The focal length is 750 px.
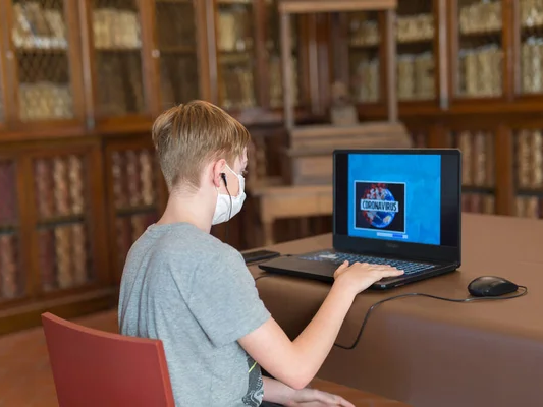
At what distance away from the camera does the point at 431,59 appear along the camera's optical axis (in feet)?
16.2

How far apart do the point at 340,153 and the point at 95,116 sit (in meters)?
2.69

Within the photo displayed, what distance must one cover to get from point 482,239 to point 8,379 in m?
2.30

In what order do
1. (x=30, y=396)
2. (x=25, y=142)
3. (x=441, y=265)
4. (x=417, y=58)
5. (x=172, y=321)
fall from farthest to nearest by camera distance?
(x=417, y=58)
(x=25, y=142)
(x=30, y=396)
(x=441, y=265)
(x=172, y=321)

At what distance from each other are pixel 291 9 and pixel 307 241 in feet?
8.64

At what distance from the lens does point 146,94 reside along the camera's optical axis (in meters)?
4.51

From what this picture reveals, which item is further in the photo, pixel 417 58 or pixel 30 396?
pixel 417 58

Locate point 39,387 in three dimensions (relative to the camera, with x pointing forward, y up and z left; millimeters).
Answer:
(3255, -800, 1011)

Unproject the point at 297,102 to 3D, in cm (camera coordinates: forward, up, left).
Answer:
(534, 72, -19)

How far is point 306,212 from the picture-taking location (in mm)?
4235

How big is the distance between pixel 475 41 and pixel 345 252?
321cm

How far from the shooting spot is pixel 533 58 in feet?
14.5

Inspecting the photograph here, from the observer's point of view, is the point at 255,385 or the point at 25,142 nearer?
the point at 255,385

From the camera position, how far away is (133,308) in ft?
4.61

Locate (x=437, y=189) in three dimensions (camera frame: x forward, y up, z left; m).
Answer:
(1.72, 0.03, -0.38)

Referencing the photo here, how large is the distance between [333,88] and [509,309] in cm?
350

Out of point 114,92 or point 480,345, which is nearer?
point 480,345

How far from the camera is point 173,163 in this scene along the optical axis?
4.71 feet

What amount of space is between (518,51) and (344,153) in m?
2.93

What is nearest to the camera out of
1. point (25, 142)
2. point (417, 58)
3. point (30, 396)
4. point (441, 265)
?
point (441, 265)

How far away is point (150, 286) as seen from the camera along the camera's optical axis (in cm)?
134

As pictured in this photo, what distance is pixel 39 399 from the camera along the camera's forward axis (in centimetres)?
311

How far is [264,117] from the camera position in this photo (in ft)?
16.6
